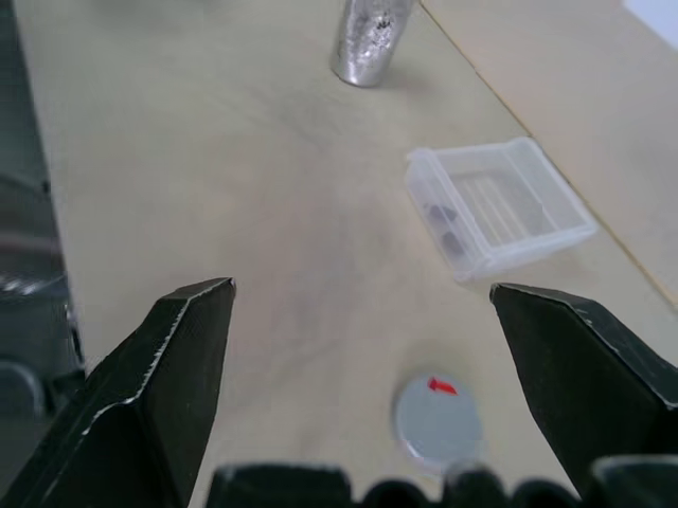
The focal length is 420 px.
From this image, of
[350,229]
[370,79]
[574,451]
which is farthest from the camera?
[370,79]

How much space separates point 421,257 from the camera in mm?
291

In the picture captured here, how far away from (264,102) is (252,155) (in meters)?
0.060

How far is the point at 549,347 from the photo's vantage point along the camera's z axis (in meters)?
0.080

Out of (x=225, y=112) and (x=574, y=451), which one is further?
(x=225, y=112)

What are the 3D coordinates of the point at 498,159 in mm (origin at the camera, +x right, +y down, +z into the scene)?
(136, -79, 345)

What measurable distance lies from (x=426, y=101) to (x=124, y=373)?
382mm

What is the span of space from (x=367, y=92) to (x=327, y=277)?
19.6cm

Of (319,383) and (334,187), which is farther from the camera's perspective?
(334,187)

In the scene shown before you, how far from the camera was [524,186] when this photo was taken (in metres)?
0.333

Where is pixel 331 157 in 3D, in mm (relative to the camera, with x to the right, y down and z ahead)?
(-3, -74, 320)

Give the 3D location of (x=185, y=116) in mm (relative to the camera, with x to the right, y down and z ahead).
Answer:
(-108, -100, 302)

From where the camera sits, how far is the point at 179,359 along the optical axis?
68 millimetres

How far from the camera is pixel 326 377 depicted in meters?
0.229

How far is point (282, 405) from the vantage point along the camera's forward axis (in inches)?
8.45

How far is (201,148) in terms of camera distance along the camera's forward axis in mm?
290

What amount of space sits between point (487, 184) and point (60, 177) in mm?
311

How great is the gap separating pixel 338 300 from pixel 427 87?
25.1 cm

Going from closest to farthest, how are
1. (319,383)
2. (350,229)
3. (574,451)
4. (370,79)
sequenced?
(574,451) < (319,383) < (350,229) < (370,79)

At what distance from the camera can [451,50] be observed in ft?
1.457

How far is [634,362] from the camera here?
62mm

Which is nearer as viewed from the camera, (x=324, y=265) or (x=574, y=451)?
(x=574, y=451)

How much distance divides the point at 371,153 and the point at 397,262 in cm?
10.0
